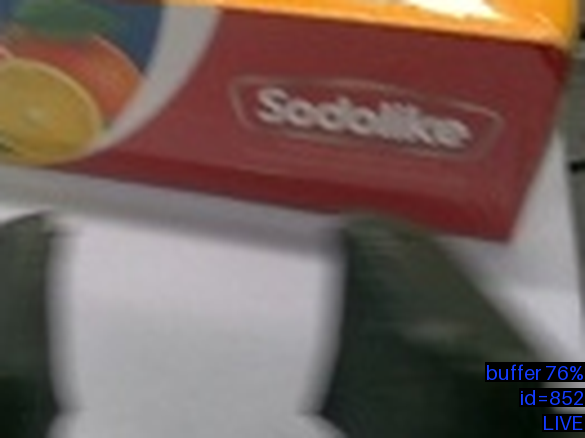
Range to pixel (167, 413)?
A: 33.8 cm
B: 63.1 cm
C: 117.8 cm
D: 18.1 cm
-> D
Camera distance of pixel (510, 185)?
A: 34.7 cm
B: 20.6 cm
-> B
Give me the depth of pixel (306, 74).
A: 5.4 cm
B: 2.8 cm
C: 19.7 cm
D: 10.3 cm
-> C
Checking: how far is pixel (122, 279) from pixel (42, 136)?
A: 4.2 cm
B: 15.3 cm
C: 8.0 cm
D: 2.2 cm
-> A
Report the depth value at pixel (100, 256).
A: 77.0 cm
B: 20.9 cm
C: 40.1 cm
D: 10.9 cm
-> B
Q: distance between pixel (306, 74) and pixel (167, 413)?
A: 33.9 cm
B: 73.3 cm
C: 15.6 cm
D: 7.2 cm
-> D
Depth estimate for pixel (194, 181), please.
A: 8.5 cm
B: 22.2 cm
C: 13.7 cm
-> B
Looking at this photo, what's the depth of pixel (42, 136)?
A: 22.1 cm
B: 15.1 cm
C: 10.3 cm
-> A
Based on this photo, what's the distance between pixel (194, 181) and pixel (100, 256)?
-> 2.9 cm
